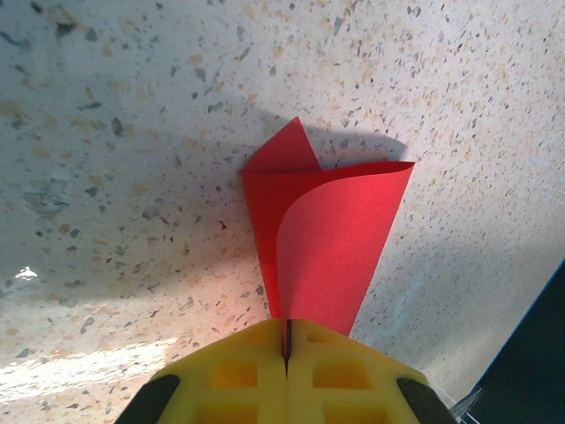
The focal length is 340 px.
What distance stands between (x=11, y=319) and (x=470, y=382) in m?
0.63

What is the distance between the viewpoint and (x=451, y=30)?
0.389ft

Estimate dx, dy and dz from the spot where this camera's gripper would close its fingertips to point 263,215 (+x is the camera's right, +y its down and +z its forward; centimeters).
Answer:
(-0.7, -3.3, 0.7)

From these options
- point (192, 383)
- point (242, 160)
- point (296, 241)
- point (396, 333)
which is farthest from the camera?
point (396, 333)

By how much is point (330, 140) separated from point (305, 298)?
64 mm

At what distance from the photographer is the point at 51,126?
64mm

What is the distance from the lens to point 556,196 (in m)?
0.31

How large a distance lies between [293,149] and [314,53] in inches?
1.04

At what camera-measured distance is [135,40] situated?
2.58 inches

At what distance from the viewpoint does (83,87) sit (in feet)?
0.21

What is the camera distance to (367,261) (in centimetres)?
15.5

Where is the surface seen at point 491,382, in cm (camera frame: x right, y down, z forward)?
(37.0, 30.3, 60.2)

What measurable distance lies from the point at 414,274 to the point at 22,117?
0.19 meters

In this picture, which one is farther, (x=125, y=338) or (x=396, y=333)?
(x=396, y=333)

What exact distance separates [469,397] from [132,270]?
26.07 inches

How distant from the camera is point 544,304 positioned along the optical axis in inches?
22.40

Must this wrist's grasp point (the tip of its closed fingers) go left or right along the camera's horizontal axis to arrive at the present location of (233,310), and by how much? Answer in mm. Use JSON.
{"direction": "left", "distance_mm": 18}

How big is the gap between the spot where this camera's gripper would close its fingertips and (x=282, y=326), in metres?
0.02

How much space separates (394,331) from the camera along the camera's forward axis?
0.732 feet

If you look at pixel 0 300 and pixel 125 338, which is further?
pixel 125 338

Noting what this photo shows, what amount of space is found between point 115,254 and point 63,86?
40 millimetres

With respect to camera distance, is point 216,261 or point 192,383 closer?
point 192,383

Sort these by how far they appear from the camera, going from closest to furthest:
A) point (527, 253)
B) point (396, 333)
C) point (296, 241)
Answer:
point (296, 241), point (396, 333), point (527, 253)

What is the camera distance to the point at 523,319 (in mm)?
574

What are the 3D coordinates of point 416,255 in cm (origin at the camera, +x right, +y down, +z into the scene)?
(7.3, 2.4, 18.8)

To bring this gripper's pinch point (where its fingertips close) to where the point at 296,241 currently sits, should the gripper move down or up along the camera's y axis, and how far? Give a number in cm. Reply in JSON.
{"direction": "up", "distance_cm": 2.4}

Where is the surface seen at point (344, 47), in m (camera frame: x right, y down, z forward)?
(0.017, -0.046, 0.095)
